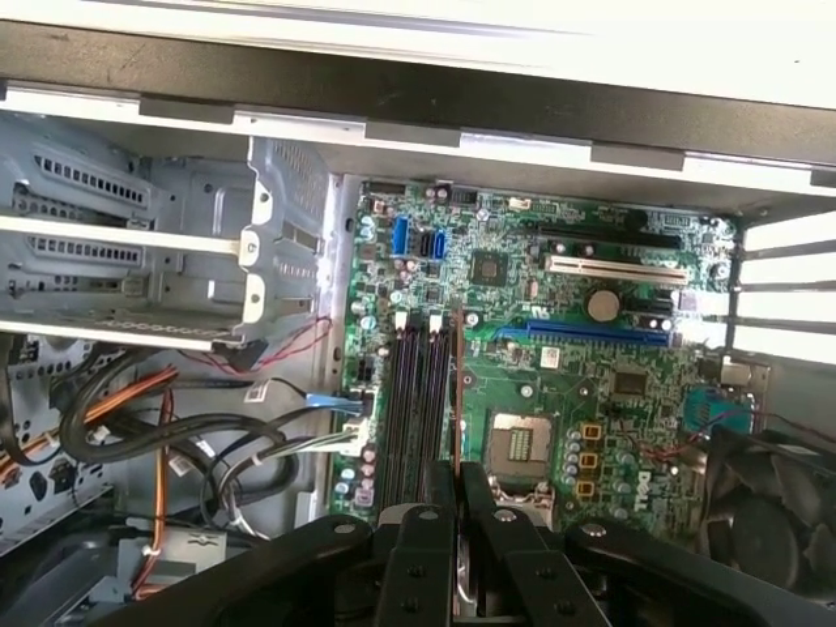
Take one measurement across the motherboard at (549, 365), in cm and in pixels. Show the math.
Actual size ≈ 23.4 cm
Endpoints: (345, 346), (703, 380)
Size in pixels = √((703 − 345)² + (380 − 346)²) = 360 px
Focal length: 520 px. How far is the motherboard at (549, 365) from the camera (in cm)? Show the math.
Distance from the camera = focal length × actual size / size in pixels = 520 × 23.4 / 360 = 33.8 cm
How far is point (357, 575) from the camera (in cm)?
10.3
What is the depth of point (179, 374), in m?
0.34
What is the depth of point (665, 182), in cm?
27.9
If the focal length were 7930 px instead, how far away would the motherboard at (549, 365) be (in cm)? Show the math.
Distance from the camera = focal length × actual size / size in pixels = 7930 × 23.4 / 360 = 515.5 cm
